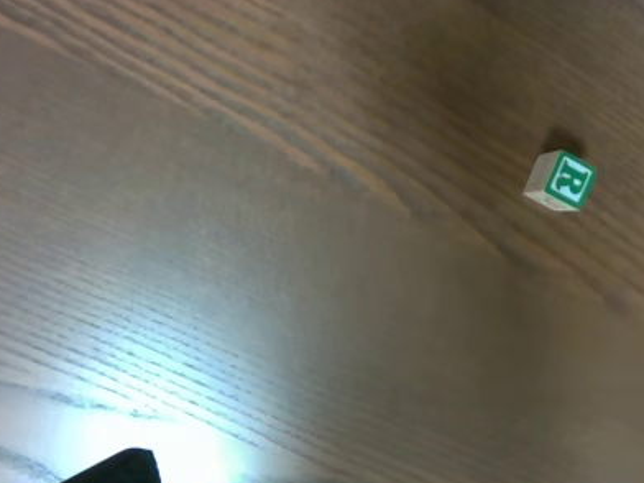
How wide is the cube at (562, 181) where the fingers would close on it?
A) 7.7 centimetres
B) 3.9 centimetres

B)

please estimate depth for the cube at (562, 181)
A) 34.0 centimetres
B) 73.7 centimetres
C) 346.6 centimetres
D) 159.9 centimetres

A)

